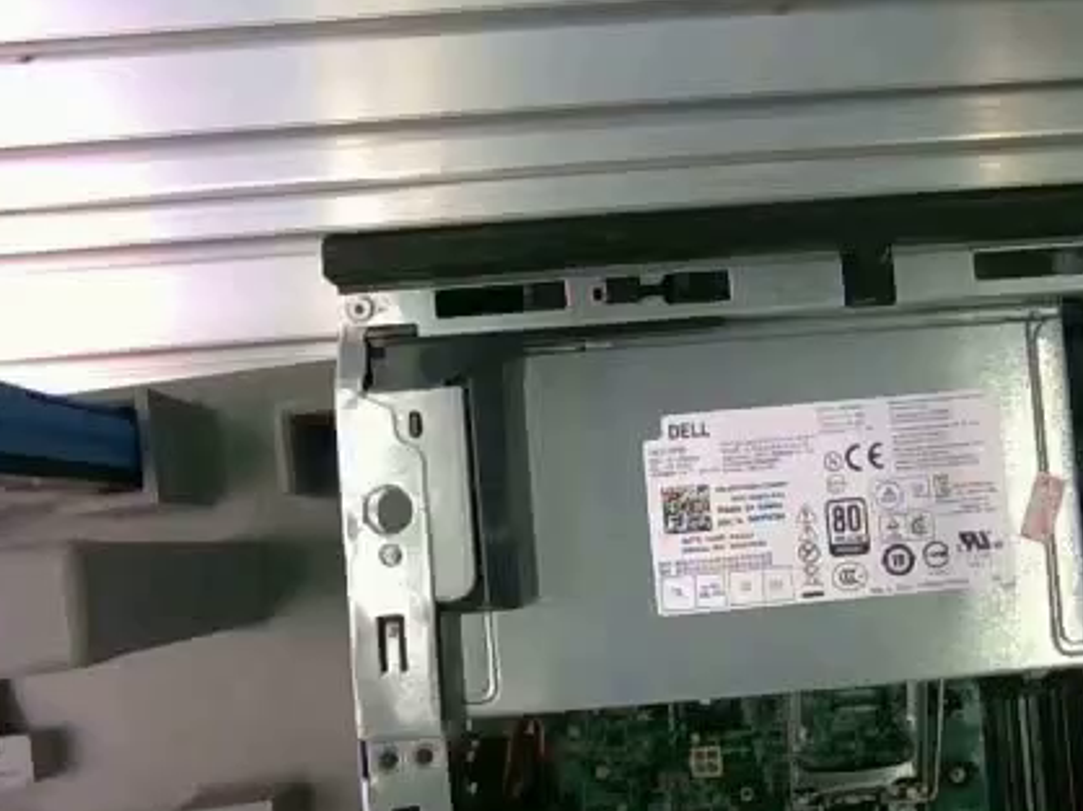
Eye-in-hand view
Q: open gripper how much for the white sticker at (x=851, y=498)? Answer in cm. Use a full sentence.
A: The width across the white sticker at (x=851, y=498) works out to 4.2 centimeters.
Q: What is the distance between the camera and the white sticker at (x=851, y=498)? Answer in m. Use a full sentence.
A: The depth of the white sticker at (x=851, y=498) is 0.221 meters.
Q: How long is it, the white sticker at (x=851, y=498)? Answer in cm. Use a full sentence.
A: Based on the photo, the length of the white sticker at (x=851, y=498) is estimated at 7.7 centimeters.
